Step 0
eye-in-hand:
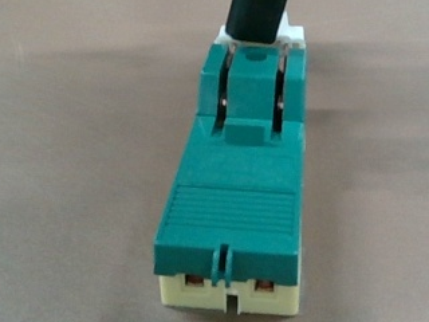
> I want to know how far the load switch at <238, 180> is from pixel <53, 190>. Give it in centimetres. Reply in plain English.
About 9 cm apart.
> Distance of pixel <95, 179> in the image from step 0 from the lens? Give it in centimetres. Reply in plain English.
Looks like 23 cm.
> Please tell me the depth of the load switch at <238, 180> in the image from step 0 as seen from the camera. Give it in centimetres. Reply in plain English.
17 cm from the camera.
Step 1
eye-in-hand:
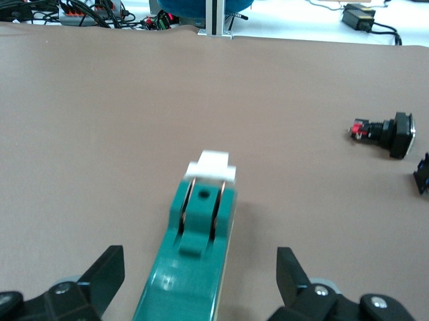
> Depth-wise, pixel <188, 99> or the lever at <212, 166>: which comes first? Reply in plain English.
The lever at <212, 166> is closer to the camera.
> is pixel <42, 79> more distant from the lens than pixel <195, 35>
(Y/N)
N
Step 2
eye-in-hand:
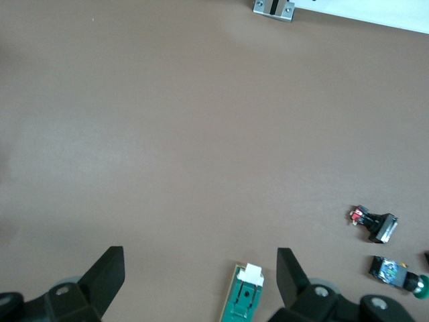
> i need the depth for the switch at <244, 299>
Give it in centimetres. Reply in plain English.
39 cm, roughly.
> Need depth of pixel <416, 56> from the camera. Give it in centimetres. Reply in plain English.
Its depth is about 51 cm.
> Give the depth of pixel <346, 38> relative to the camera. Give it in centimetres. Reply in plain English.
It's roughly 52 cm from the lens.
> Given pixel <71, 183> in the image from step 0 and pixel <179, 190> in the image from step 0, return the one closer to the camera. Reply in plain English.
Should be pixel <179, 190> in the image from step 0.
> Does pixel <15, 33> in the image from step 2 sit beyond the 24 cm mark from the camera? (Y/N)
Y
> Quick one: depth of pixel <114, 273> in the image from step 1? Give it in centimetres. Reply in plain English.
It's roughly 14 cm from the lens.
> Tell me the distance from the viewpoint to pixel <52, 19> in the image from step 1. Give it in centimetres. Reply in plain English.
70 cm or so.
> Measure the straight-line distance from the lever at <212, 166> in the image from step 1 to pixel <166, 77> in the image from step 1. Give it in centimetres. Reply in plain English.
Approximately 28 cm.
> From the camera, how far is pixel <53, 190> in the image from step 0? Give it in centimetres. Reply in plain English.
About 22 cm from the camera.
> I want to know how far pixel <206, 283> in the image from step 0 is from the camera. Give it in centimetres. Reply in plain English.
16 cm.
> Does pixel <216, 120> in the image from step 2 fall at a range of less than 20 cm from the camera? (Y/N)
N
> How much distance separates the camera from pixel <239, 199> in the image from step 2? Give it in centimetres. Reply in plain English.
The camera is 46 cm from pixel <239, 199> in the image from step 2.
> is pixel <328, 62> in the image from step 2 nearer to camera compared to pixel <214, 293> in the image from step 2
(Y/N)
N
